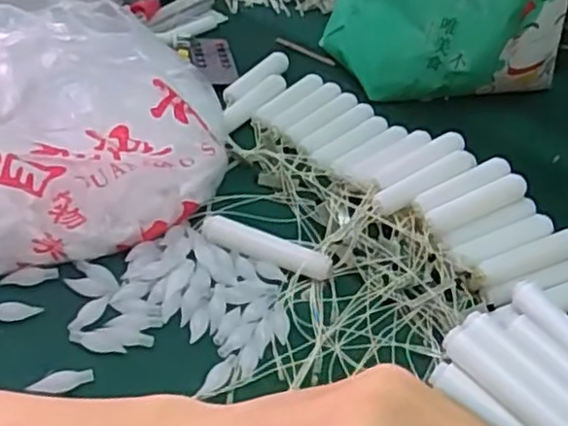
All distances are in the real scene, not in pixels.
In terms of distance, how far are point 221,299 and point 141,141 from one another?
121 millimetres

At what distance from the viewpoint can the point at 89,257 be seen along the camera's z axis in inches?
18.29

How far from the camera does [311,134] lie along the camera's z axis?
58.7cm

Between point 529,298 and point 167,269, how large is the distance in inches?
9.09

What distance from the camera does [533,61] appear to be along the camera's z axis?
640mm

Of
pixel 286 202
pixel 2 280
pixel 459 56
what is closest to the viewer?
pixel 2 280

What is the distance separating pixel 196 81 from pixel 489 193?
258mm

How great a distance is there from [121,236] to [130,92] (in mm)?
97

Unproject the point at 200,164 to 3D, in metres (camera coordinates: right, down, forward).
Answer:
(-0.059, -0.034, 0.503)

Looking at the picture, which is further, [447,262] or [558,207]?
[558,207]

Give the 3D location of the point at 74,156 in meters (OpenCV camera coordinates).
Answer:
(-0.134, -0.037, 0.464)

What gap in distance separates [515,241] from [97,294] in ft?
0.922

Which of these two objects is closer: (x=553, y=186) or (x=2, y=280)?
(x=2, y=280)

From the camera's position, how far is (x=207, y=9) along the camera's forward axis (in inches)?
30.43

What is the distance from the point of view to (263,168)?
557 millimetres

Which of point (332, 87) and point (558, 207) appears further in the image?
point (332, 87)

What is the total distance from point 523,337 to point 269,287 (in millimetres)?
162

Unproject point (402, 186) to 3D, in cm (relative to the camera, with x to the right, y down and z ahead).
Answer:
(8.4, -1.9, 49.3)

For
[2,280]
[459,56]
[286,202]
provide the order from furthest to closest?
[459,56], [286,202], [2,280]

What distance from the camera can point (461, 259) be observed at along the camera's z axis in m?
0.464

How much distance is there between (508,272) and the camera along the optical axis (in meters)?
0.464

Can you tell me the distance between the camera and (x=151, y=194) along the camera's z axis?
488 millimetres

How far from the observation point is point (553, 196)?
0.566 m
